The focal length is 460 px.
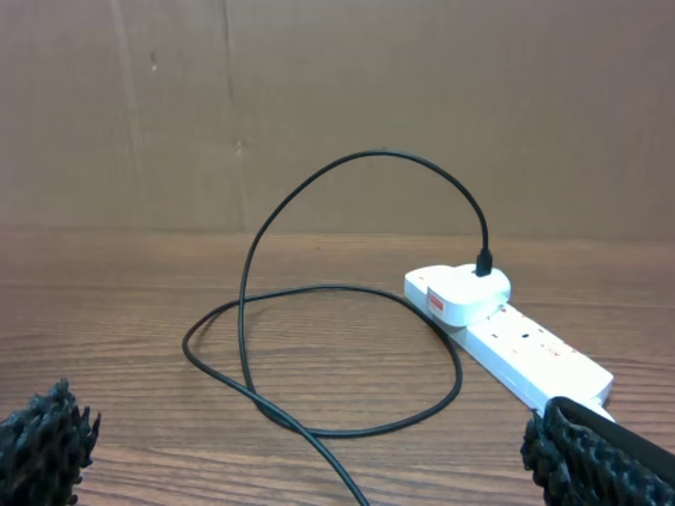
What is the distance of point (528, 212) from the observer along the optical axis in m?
0.603

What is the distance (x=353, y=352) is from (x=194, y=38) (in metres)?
0.420

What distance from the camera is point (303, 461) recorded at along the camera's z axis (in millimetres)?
299

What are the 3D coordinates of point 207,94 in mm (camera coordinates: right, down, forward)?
(-165, -201, 571)

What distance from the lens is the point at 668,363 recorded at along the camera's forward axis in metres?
0.382

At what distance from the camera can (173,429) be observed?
1.059 ft

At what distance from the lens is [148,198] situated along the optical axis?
25.03 inches

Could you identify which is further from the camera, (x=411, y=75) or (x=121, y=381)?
(x=411, y=75)

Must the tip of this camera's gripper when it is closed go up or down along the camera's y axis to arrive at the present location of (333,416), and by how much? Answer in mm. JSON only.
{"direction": "down", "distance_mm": 85}

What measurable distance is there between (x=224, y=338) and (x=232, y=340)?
1.0cm

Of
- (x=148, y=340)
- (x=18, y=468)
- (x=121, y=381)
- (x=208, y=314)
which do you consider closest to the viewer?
(x=18, y=468)

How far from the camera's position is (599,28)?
508 mm

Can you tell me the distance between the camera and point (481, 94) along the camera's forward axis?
547 mm

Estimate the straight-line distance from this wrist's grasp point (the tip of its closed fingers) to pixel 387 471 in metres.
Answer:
0.226

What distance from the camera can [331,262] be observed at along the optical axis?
555 millimetres

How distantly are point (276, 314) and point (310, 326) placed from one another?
42mm

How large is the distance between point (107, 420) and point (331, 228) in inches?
14.94

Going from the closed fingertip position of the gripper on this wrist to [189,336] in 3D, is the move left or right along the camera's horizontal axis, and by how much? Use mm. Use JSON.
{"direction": "left", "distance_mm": 132}

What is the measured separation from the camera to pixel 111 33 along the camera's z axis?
54.8 cm

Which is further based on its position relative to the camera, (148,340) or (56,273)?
(56,273)

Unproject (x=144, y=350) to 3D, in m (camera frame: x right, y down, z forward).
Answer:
(-0.174, 0.088, 0.402)

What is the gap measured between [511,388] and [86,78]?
60.5 cm

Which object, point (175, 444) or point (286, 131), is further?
point (286, 131)

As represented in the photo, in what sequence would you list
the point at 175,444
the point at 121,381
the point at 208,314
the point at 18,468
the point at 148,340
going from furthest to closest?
the point at 208,314, the point at 148,340, the point at 121,381, the point at 175,444, the point at 18,468

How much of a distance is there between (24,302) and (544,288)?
0.557 meters

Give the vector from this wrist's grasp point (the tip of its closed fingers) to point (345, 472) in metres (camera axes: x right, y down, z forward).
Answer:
(0.008, 0.094, 0.171)

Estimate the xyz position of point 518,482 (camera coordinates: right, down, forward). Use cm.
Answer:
(11.1, 14.2, 28.4)
